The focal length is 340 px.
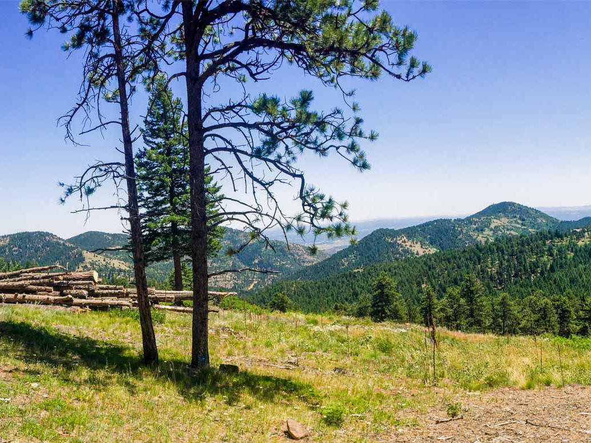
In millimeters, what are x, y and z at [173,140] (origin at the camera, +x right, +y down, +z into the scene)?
(-8351, -5567, 23391)

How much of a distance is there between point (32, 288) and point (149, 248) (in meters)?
7.44

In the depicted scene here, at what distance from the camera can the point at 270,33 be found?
878 centimetres

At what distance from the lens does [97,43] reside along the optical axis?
9477 mm

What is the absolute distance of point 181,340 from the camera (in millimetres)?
12656

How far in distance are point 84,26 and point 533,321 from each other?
94.8 metres

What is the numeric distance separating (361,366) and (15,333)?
10.4m

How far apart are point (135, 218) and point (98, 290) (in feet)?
41.8

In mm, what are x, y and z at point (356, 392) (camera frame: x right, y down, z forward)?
(1521, 4291, 8562)

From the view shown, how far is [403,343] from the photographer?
48.5ft

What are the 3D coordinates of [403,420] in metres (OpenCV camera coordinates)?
(2.13, 3.94, 6.75)

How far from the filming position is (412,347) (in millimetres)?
14289

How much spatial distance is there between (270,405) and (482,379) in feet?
21.5

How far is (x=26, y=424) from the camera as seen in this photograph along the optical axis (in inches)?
181

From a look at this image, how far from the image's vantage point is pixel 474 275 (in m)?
75.4

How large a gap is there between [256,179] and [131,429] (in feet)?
18.3

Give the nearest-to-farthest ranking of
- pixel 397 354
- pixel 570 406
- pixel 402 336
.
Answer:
pixel 570 406, pixel 397 354, pixel 402 336

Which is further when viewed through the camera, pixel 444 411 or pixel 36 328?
pixel 36 328

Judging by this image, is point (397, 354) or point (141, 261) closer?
point (141, 261)

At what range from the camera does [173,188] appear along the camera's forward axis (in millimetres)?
21953

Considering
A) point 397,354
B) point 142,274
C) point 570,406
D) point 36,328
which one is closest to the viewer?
point 570,406

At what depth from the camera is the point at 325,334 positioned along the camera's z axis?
16.0 metres

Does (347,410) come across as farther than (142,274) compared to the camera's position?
No
